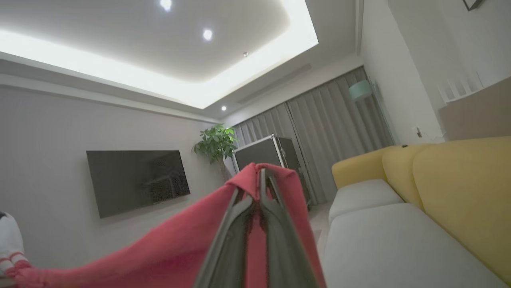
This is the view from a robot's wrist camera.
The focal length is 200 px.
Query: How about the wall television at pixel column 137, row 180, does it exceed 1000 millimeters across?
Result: No
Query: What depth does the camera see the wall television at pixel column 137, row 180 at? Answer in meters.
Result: About 2.335 meters
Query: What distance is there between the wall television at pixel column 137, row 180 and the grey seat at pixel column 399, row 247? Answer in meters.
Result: About 2.532 meters
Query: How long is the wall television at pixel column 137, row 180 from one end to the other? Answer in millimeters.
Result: About 1177 millimeters
